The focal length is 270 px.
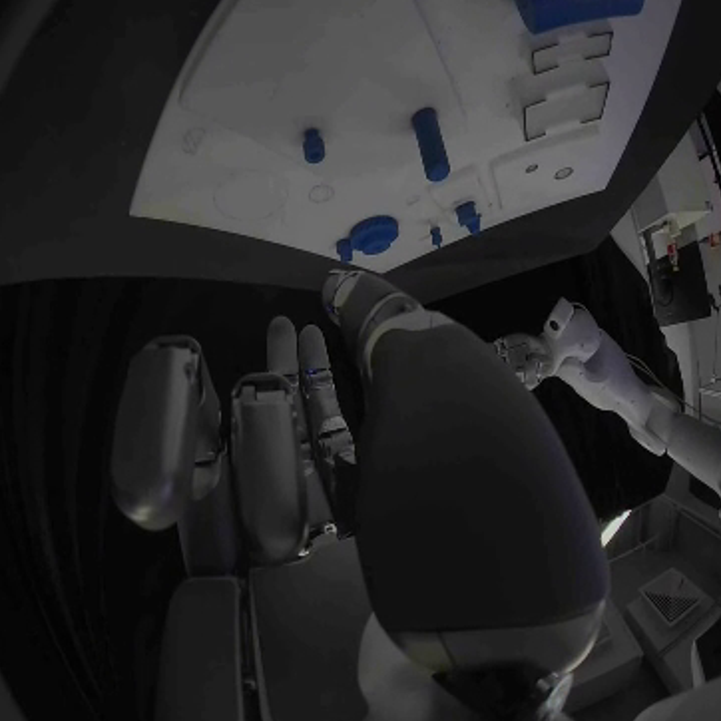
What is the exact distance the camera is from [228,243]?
263 mm

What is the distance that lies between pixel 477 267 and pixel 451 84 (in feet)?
1.690

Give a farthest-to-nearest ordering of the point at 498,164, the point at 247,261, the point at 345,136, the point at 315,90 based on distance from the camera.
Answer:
the point at 247,261 > the point at 498,164 > the point at 345,136 > the point at 315,90

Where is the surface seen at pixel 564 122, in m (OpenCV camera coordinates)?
(0.149, -0.148, 0.135)

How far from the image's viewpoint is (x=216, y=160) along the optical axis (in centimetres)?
15.1

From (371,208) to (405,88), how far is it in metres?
0.143

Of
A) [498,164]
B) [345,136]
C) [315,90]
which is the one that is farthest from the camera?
[498,164]

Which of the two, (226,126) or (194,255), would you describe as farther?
(194,255)

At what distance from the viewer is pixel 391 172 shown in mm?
206

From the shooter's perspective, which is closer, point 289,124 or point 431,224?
point 289,124

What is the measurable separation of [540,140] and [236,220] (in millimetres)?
280

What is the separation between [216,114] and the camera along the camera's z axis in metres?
0.107

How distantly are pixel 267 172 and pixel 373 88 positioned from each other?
0.097 meters

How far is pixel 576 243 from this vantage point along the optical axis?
491 mm

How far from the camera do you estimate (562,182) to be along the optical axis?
23.4 centimetres

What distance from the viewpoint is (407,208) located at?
0.278 metres

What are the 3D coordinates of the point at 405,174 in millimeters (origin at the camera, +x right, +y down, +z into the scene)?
(37, -132, 213)

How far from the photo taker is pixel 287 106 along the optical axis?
0.392 ft

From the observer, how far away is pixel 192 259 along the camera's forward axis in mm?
262

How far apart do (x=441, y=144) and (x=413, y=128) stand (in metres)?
0.026

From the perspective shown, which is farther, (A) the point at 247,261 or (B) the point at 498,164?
(A) the point at 247,261

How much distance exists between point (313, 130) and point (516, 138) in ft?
0.568

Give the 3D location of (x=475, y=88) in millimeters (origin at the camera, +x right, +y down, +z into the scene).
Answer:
(72, -148, 135)
